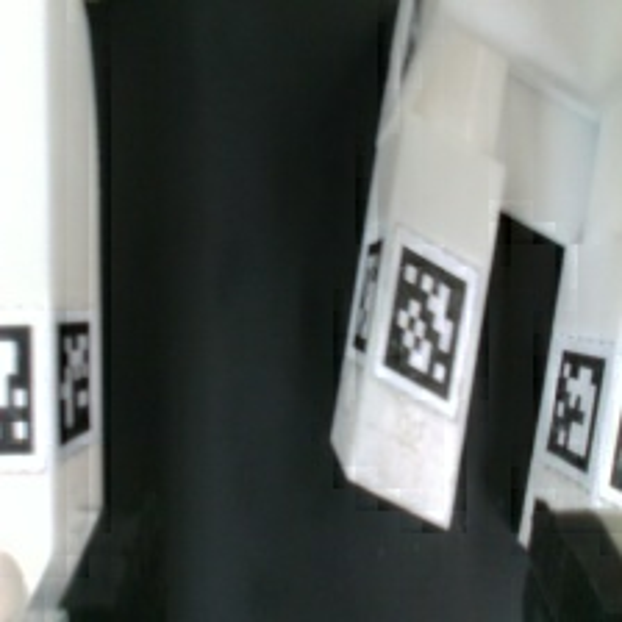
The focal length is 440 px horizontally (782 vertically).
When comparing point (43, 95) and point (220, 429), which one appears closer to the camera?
point (43, 95)

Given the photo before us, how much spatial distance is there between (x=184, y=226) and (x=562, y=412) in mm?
134

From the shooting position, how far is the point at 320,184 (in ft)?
0.499

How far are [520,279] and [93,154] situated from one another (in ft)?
0.488

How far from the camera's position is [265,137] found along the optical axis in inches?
5.97

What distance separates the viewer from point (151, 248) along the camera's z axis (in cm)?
15.0

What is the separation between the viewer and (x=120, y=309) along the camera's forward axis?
150 millimetres

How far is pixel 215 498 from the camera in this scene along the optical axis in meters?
0.151

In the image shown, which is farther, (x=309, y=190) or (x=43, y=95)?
(x=309, y=190)

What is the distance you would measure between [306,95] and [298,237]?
1.09 inches

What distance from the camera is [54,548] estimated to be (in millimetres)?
122

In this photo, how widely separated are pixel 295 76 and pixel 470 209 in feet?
0.211

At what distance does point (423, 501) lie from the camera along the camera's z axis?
125mm

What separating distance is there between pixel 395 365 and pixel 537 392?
0.212 ft

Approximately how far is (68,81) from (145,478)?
2.96 inches

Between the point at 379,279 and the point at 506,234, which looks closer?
the point at 379,279

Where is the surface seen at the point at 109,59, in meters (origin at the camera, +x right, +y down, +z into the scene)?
(-0.070, -0.047, 0.150)

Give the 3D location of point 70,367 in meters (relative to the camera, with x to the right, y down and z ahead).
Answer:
(-0.073, 0.010, 0.132)

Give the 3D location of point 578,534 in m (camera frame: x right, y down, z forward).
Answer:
(0.044, 0.022, 0.074)

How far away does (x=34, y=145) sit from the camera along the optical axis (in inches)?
4.74

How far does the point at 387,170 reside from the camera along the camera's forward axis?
0.134 meters
